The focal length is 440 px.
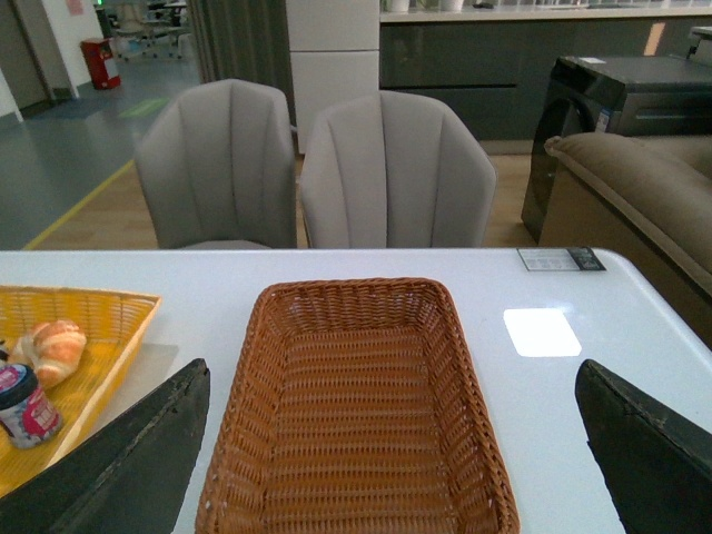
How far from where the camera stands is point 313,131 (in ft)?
3.205

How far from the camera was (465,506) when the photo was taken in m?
0.389

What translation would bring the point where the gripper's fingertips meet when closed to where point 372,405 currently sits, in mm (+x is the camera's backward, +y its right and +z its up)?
(-395, 10, -127)

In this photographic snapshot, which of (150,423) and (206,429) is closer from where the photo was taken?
(150,423)

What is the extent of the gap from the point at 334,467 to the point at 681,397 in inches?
16.83

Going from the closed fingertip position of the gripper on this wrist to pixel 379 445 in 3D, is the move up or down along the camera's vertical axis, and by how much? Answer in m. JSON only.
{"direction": "down", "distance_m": 0.155}

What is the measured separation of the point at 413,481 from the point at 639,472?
37.7 cm

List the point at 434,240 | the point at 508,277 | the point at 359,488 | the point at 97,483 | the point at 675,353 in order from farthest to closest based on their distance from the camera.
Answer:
the point at 434,240 → the point at 508,277 → the point at 675,353 → the point at 359,488 → the point at 97,483

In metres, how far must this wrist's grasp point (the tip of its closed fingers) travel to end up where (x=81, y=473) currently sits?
0.061

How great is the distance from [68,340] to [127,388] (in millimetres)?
94

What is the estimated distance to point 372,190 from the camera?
1.056 meters

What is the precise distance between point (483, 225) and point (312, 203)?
408 mm

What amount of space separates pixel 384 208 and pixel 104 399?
2.463ft

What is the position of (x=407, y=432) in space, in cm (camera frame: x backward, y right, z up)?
(-46.5, 5.4, -16.8)

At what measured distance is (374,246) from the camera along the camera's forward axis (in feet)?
3.679

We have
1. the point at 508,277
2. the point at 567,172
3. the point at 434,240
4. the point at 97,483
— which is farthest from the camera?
the point at 567,172

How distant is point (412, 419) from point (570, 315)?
0.330 meters

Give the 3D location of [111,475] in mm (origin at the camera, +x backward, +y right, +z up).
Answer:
(-65, -36, -30)

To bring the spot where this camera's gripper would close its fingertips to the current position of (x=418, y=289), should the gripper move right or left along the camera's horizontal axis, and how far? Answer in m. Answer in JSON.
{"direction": "right", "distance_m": 0.074}

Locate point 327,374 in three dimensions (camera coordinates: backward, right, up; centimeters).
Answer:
(-53.2, -3.5, -12.3)

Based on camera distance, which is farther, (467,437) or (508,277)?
(508,277)

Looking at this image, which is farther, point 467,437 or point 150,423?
point 467,437

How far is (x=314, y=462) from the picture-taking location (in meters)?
0.438

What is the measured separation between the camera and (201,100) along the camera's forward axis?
1.134m

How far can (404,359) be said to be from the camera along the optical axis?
0.554 meters

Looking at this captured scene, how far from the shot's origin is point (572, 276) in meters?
0.743

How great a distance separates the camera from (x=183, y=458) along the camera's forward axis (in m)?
0.086
